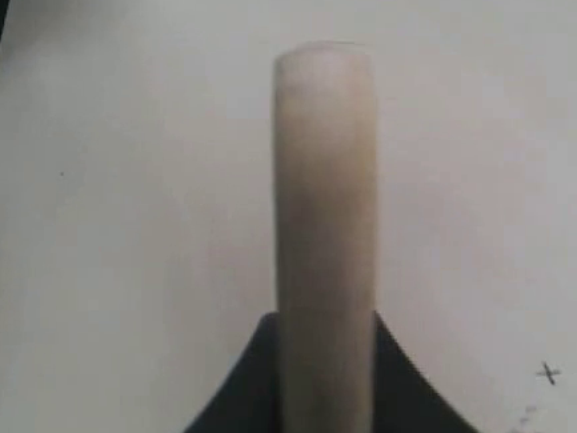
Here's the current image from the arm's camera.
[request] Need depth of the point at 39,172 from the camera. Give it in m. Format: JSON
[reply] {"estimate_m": 0.569}
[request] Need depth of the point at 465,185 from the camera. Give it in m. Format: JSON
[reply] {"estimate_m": 0.354}
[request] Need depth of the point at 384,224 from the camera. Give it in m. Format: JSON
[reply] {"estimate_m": 0.359}
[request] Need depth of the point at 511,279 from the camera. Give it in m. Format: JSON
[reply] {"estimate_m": 0.301}
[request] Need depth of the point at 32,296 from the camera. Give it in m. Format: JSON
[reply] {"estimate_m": 0.448}
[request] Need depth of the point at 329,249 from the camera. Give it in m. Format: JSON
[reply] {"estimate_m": 0.072}
